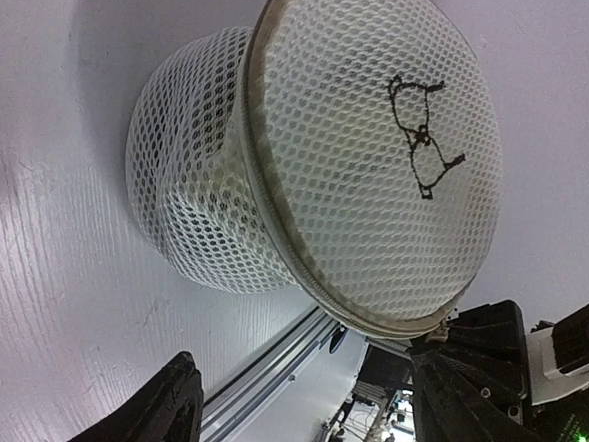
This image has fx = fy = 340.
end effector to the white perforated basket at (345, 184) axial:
5.0 centimeters
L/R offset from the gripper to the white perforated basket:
right: 1.3 centimeters
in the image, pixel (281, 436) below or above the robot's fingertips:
below
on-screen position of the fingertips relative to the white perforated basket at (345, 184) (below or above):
below
